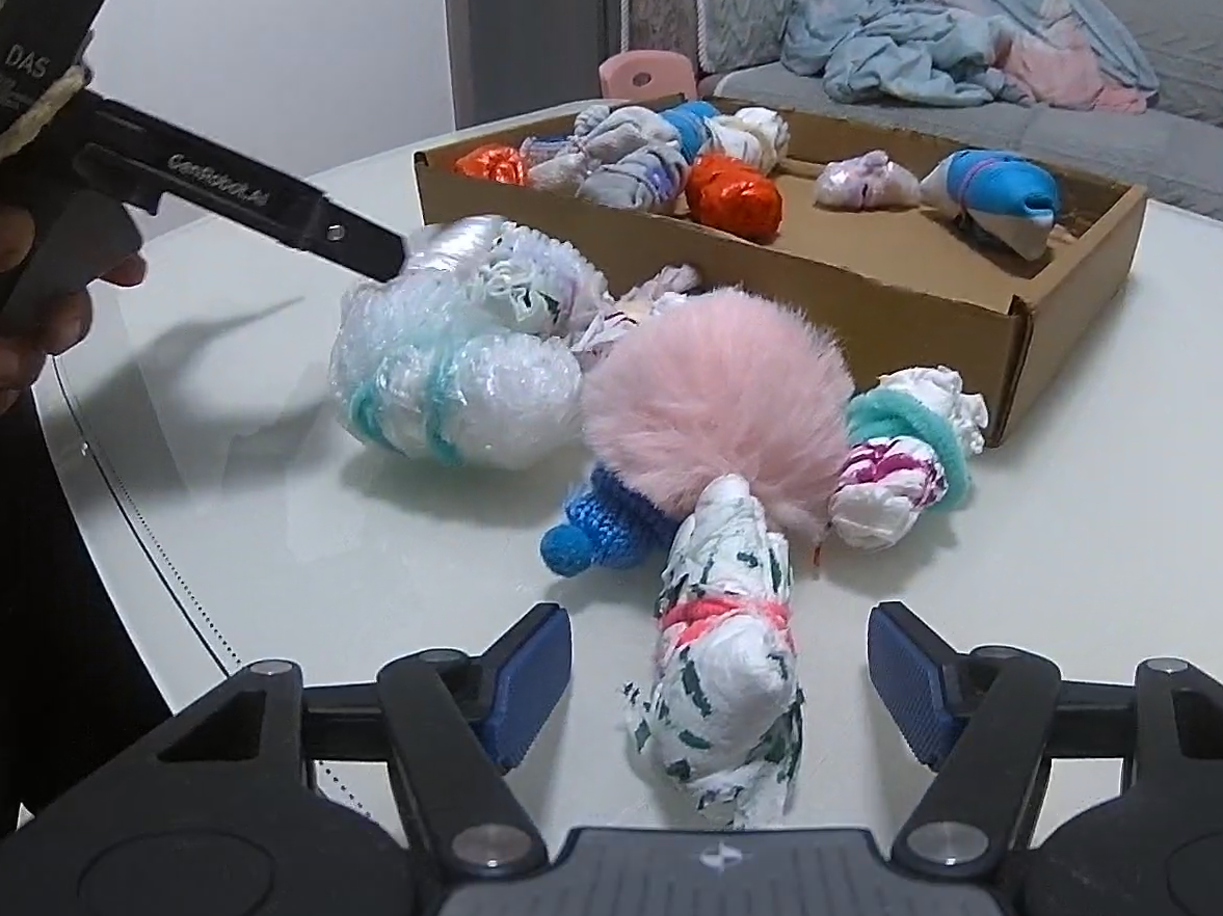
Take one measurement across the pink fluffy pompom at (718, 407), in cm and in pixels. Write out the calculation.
Physical size ≈ 6.2 cm
Endpoints: (582, 386), (845, 427)
Size in the image = √((845 - 582)² + (427 - 386)²) = 266 px
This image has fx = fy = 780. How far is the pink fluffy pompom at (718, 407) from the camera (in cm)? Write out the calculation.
Distance from the camera = focal length · physical size / size in the image = 780 · 6.2 / 266 = 18.2 cm
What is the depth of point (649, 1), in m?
1.388
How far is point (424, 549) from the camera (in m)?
0.202
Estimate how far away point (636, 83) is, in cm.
126.4
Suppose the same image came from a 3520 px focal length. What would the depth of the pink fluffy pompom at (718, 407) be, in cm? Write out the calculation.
Distance from the camera = focal length · physical size / size in the image = 3520 · 6.2 / 266 = 82.0 cm
